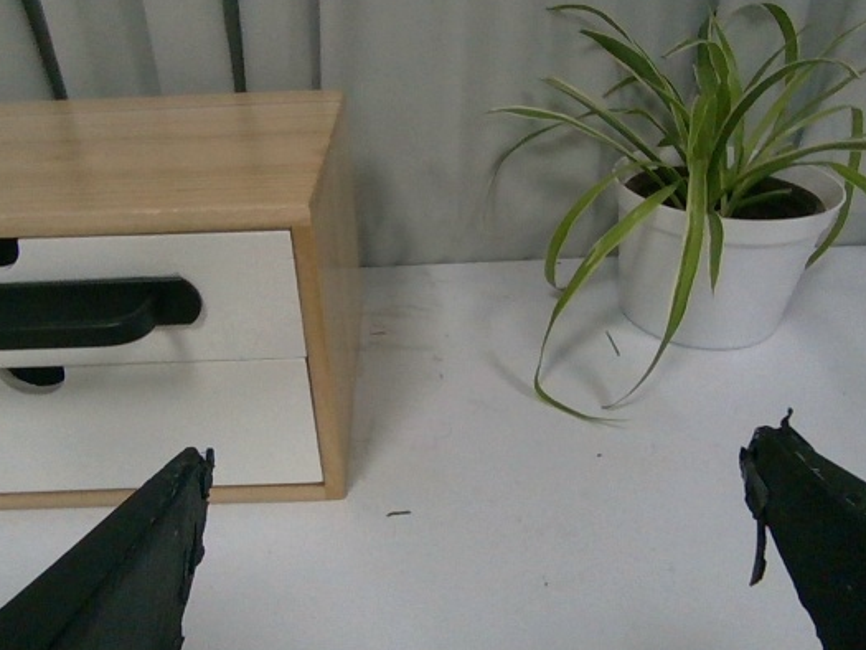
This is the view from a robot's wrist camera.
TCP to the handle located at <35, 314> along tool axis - 8 in
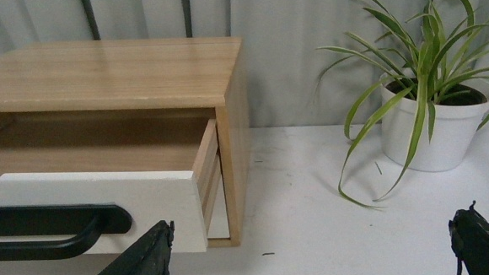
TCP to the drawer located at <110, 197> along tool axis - 4 in
